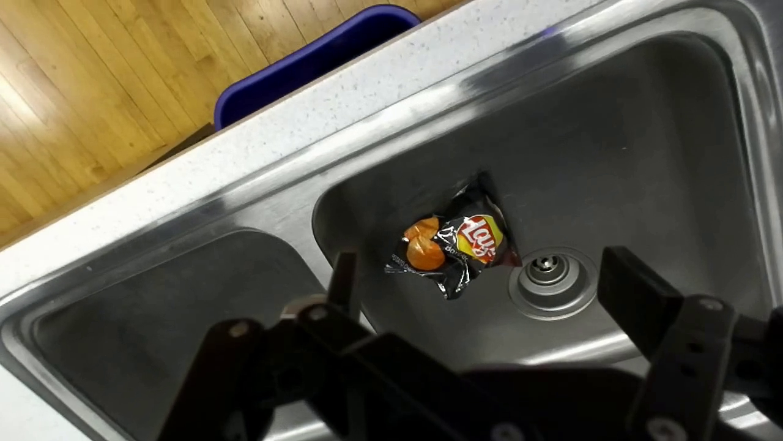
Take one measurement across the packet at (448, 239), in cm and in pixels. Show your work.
Real size ≈ 9.0 cm
Edges: (430, 215), (476, 276)
Size in pixels = √((476 - 430)² + (276 - 215)²) = 76 px
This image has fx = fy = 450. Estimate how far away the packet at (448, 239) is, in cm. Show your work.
Distance = focal length · real size / size in pixels = 450 · 9.0 / 76 = 53.3 cm
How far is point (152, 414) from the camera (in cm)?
61.6
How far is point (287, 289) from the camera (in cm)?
60.5
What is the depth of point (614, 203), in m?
0.51
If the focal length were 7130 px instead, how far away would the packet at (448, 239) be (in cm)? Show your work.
Distance = focal length · real size / size in pixels = 7130 · 9.0 / 76 = 844.3 cm
